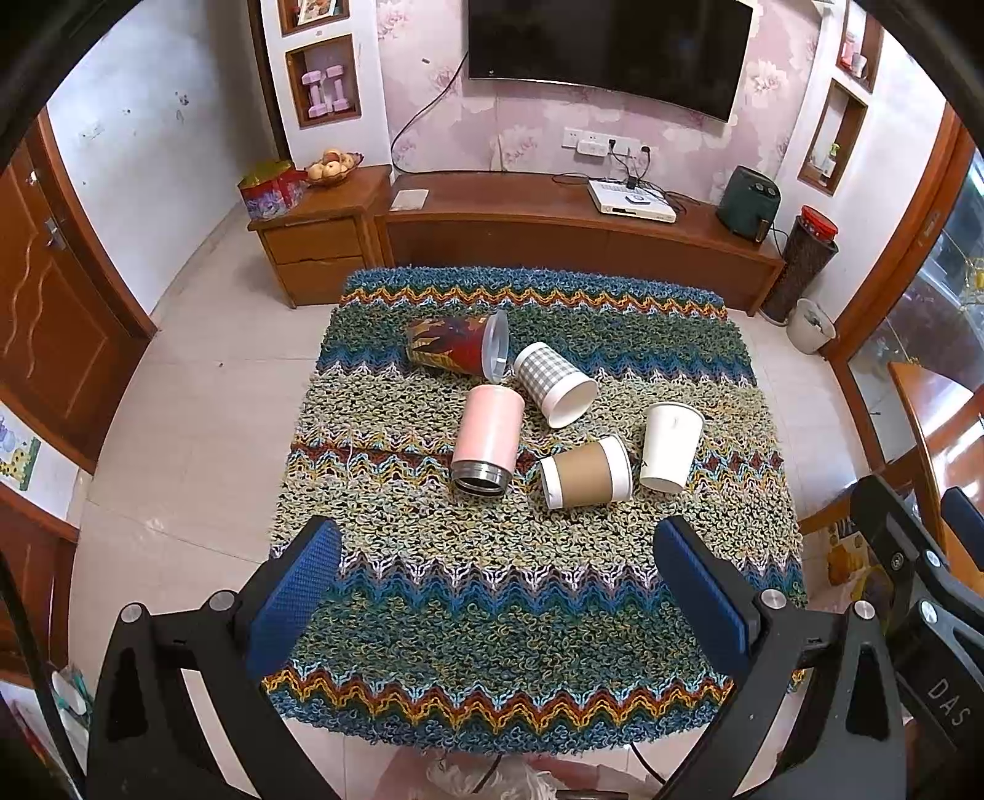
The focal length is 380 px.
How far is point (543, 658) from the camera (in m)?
0.316
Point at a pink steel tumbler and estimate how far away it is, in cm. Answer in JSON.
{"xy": [487, 439], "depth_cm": 37.6}
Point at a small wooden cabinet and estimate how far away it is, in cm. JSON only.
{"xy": [313, 247], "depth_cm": 121.3}
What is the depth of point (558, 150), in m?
1.334
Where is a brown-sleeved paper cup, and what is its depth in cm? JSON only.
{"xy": [588, 471], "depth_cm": 35.8}
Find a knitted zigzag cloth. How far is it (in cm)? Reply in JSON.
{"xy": [523, 616], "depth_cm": 34.0}
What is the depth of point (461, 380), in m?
0.483
